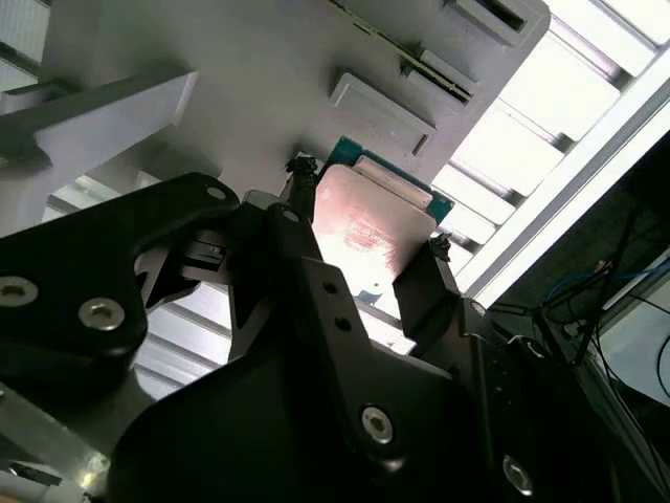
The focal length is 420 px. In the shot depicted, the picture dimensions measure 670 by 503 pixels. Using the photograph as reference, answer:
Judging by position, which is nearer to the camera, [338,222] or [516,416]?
[516,416]

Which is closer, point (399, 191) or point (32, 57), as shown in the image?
point (399, 191)

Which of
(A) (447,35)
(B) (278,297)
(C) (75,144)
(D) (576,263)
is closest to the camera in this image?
(B) (278,297)

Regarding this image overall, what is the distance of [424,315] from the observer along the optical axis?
13.1 centimetres

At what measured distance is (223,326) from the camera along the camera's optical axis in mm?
322

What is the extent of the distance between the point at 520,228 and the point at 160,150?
0.738 ft

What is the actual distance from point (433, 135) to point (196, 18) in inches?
5.28

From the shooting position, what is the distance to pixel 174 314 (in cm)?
31.6

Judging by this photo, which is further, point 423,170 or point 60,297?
point 423,170

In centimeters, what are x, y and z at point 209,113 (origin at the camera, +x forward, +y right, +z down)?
(23.0, -6.8, -7.5)

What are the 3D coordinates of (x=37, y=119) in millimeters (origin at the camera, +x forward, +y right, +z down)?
(121, -87, -38)

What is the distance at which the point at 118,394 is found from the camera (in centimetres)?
6.4

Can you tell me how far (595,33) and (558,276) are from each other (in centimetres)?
119.2

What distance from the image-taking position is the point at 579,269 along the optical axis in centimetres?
122.7

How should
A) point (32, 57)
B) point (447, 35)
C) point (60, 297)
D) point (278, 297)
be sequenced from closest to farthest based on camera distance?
point (60, 297)
point (278, 297)
point (447, 35)
point (32, 57)

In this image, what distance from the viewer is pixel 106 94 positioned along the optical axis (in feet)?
0.505

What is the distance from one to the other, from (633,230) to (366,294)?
1.256 metres

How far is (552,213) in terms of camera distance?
25.4 cm

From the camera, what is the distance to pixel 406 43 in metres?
0.206

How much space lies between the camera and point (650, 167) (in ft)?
3.407

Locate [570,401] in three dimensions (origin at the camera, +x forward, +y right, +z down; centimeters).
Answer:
(9.3, 5.4, 3.5)
